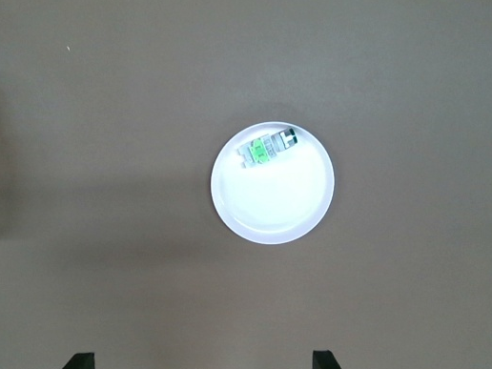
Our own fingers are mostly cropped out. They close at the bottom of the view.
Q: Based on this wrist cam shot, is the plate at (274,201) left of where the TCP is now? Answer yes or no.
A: No.
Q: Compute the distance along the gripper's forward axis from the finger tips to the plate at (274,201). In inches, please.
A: About 16.4 inches.
